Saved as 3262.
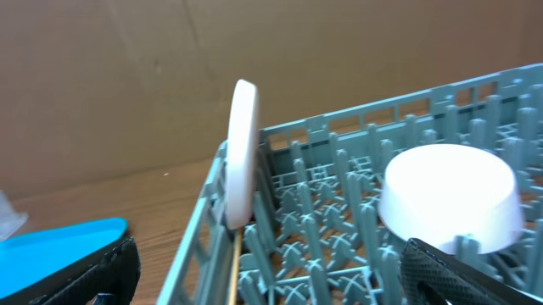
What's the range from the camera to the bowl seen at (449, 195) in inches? Looks like 8.7 inches.
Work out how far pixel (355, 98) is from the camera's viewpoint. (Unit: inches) 23.4 inches.
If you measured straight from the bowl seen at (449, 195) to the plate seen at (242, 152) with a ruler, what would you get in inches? About 7.1 inches, straight-line.
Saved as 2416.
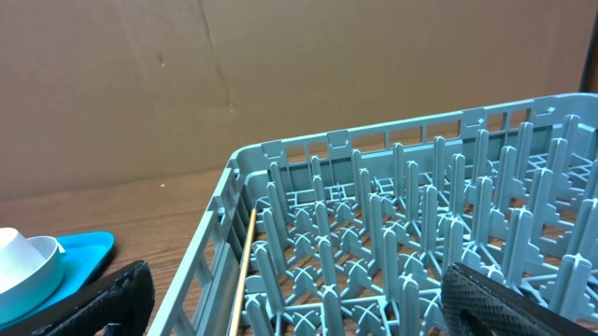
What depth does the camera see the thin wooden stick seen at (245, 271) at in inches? That's 12.7 inches.
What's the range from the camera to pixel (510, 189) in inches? The camera is 13.7 inches from pixel (510, 189).
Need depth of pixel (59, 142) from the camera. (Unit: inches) Looks like 25.0 inches.
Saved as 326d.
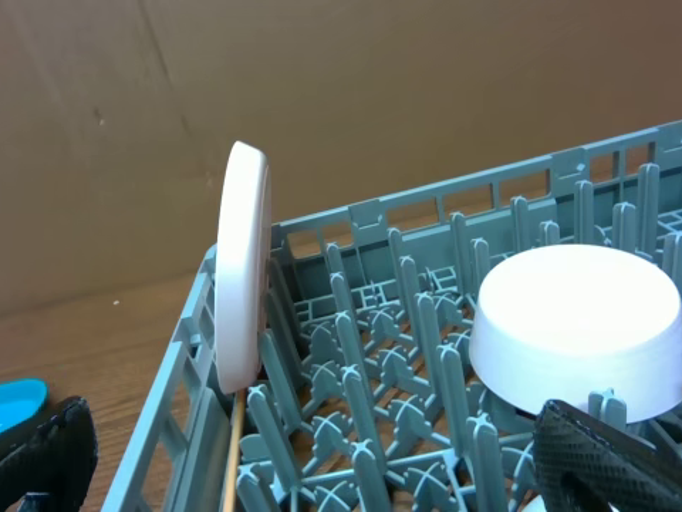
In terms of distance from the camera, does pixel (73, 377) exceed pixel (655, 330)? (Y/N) Y
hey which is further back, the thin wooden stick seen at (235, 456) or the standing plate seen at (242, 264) It would be the thin wooden stick.
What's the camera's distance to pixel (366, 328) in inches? Pixel (366, 328) sits about 16.4 inches away.
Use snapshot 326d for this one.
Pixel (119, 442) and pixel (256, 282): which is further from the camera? Pixel (119, 442) is further.
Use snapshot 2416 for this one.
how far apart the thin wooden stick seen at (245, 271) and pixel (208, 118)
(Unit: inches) Roughly 14.7 inches.
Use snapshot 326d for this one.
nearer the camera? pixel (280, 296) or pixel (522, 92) Pixel (280, 296).
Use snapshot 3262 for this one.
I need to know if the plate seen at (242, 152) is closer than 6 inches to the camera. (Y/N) N
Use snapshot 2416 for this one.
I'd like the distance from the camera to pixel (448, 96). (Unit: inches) Roughly 23.1 inches.
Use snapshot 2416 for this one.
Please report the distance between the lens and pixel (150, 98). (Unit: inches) Close to 23.2 inches.
